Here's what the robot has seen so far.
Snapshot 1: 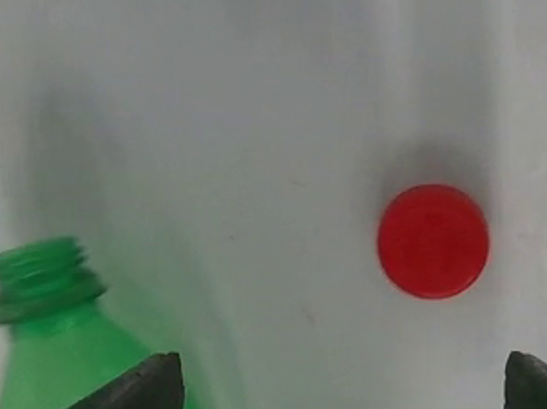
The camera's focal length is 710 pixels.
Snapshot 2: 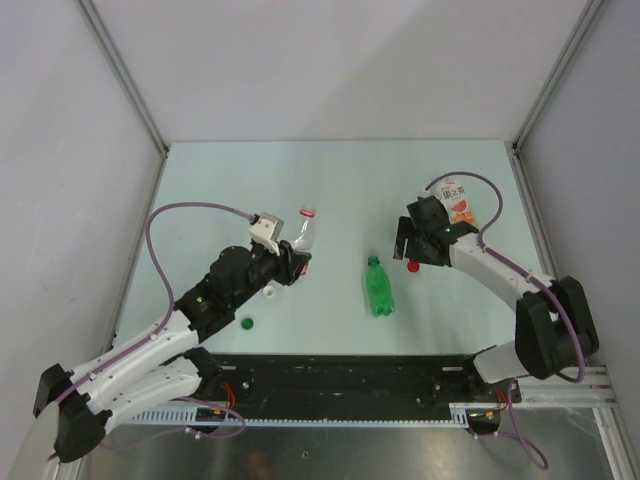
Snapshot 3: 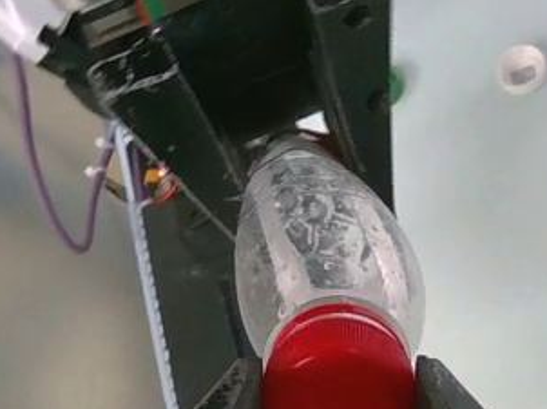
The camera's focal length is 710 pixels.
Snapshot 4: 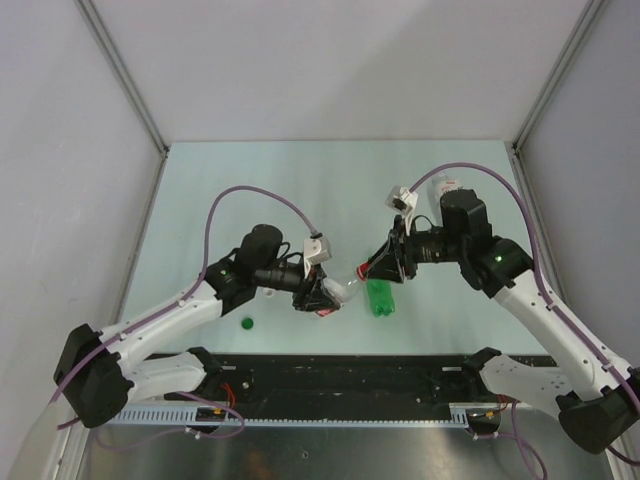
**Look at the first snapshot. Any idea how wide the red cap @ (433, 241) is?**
32 millimeters.

